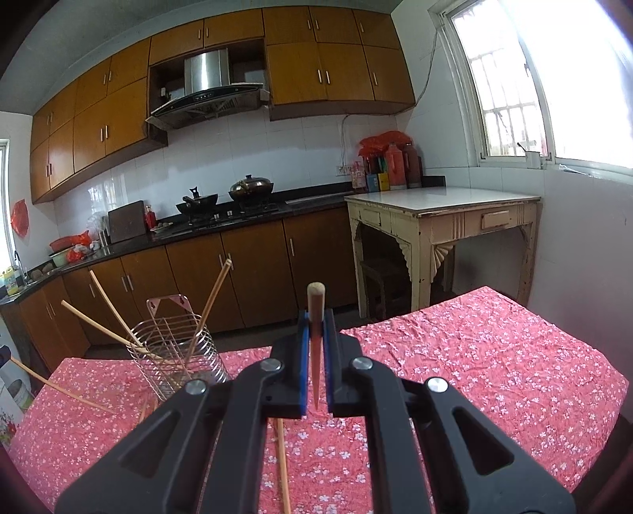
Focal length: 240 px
true distance point (454, 178) to point (470, 375): 1.48 meters
point (122, 242) z-depth: 1.54 meters
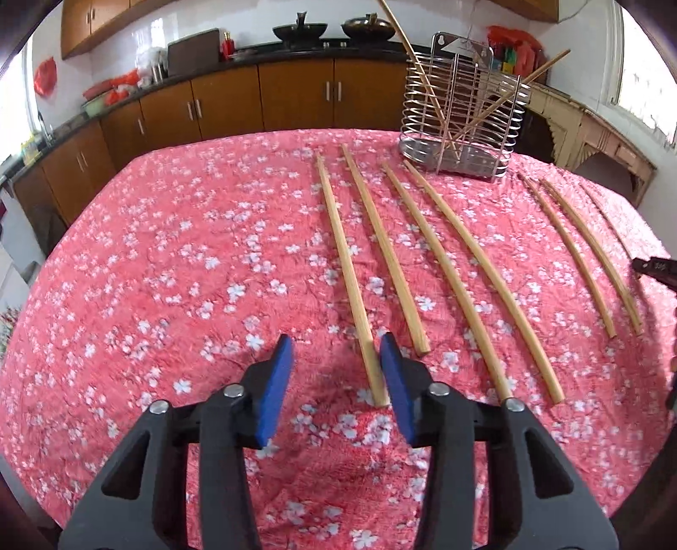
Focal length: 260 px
true distance point (343, 391) to point (347, 276): 0.07 meters
point (144, 319) z-depth: 0.13 meters
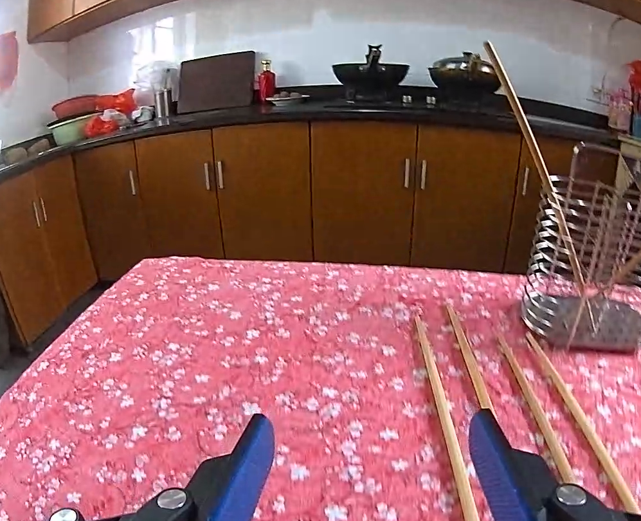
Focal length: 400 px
true distance point (364, 195) to point (156, 136): 0.85 meters
point (156, 136) z-depth: 1.43 meters
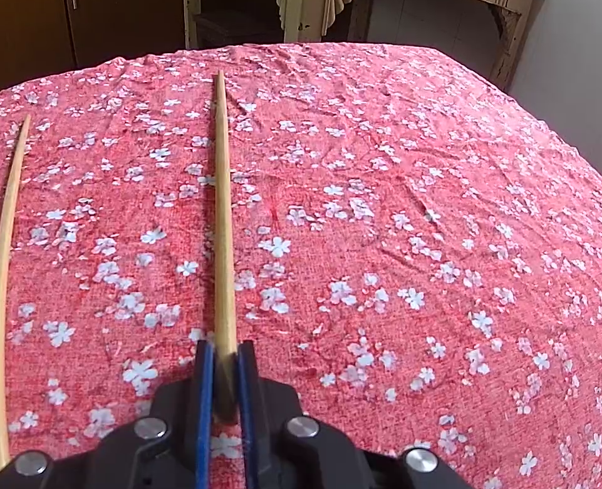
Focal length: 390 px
true distance point (2, 188) to point (67, 362): 0.12 meters
point (89, 399) z-depth: 0.10 meters
